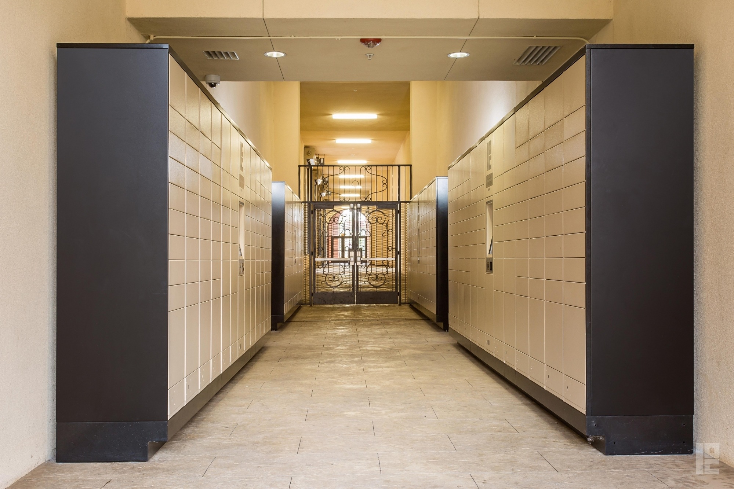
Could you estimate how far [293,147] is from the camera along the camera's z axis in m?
14.2

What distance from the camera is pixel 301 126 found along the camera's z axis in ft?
58.1

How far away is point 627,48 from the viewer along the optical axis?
11.5 ft

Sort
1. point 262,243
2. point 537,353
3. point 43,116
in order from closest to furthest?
point 43,116 → point 537,353 → point 262,243

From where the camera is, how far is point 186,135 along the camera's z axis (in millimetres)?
3805

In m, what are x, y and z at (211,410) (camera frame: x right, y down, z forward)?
(-1.15, 1.23, 4.52)

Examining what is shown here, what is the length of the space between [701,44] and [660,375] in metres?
1.93

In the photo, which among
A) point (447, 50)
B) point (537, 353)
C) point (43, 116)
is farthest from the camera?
point (447, 50)

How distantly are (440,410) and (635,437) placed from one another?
142cm

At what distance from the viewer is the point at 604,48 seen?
3500 mm

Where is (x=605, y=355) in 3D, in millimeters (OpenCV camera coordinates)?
(1357, 630, 3467)

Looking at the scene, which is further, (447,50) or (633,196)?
(447,50)

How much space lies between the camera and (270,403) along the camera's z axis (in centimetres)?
473

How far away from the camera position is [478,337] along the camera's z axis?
6.41 m

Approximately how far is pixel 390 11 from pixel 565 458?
3.27 metres

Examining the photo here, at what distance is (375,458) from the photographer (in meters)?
3.39

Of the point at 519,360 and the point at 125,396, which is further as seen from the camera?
the point at 519,360

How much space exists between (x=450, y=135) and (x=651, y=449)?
29.5 ft

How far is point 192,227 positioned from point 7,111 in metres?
1.26

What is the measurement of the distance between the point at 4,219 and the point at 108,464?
1412mm

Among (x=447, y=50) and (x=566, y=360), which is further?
(x=447, y=50)

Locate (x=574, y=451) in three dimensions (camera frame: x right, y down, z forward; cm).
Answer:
(120, 120, 352)

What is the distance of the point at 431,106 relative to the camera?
13961mm
